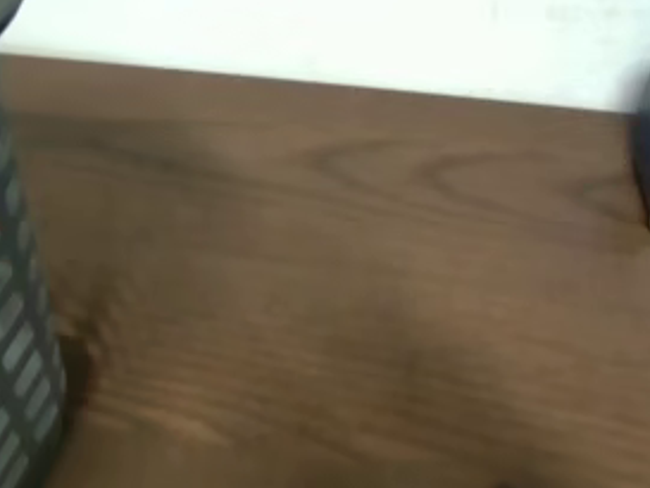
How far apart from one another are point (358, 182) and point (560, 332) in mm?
185

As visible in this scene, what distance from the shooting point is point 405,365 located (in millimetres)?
473

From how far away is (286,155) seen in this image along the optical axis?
0.601 m

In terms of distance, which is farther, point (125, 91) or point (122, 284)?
point (125, 91)

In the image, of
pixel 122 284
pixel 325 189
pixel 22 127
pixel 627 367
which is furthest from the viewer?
pixel 22 127

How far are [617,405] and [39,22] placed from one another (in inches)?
22.01

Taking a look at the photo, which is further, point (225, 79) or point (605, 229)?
point (225, 79)

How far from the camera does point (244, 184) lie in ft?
1.898

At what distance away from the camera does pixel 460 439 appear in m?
0.439

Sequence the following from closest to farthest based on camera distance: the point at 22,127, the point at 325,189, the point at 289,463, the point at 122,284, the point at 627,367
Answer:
the point at 289,463 < the point at 627,367 < the point at 122,284 < the point at 325,189 < the point at 22,127

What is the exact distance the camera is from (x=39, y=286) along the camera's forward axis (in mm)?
356

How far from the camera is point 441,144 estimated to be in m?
0.609

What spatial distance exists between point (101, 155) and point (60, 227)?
0.078 m

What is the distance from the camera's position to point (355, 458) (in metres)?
0.431

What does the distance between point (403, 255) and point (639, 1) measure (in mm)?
256

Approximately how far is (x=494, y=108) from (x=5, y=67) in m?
0.423

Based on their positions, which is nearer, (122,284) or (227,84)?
(122,284)

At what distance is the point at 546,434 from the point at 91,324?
11.29 inches

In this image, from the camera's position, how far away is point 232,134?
61.6 centimetres

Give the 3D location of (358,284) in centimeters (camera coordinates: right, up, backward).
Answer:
(2.2, -2.7, -51.5)

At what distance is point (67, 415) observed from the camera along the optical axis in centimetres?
44.8

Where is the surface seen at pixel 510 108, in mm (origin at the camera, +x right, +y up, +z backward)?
(152, 111, -638)

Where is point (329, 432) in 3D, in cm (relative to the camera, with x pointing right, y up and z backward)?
(0.3, -10.8, -44.3)
